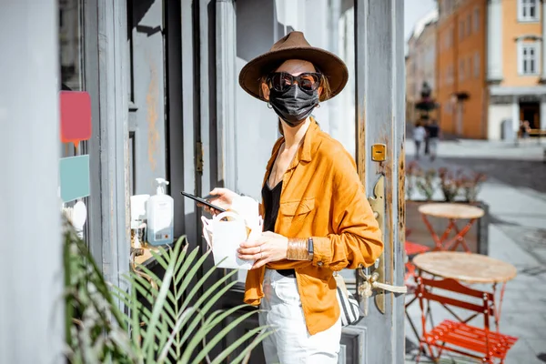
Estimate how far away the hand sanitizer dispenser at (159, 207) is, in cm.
275.2
